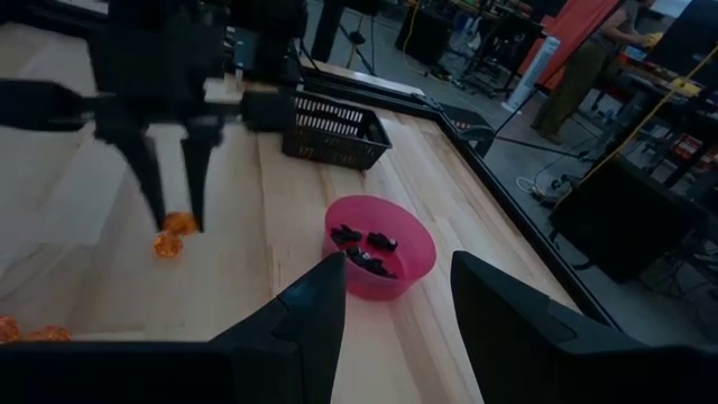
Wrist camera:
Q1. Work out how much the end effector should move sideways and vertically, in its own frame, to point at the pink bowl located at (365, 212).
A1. left by 0.9cm, then down by 10.0cm

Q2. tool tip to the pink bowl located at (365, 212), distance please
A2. approx. 30.4cm

